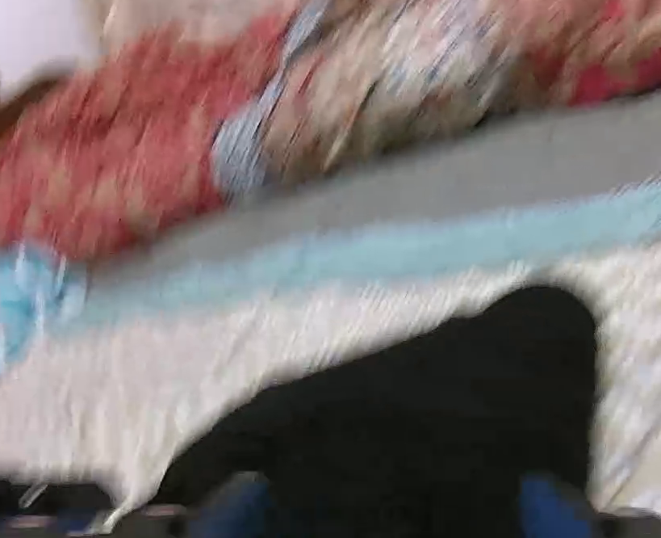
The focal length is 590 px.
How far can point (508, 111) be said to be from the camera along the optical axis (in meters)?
0.627

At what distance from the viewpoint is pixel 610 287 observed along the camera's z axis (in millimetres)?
319

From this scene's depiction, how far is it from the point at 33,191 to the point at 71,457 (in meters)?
0.708

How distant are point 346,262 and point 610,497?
343 mm

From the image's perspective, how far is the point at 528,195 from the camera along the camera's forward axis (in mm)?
474

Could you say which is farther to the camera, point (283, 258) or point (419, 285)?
point (283, 258)

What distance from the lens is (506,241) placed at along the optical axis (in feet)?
1.399

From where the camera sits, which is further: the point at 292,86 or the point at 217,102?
the point at 217,102

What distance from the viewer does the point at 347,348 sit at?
0.401 metres

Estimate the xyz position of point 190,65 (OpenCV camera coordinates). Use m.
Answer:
(-0.283, -0.412, 1.144)

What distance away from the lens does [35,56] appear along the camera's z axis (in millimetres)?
1359

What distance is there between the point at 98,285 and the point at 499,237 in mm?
622

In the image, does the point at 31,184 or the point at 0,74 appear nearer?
the point at 31,184

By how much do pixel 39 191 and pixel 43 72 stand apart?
57.9 centimetres

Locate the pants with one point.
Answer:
[447, 405]

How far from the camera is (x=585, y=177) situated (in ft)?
1.478

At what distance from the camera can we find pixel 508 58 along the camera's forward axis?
58.9cm

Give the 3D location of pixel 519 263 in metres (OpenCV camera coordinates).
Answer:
(0.126, -0.005, 0.392)
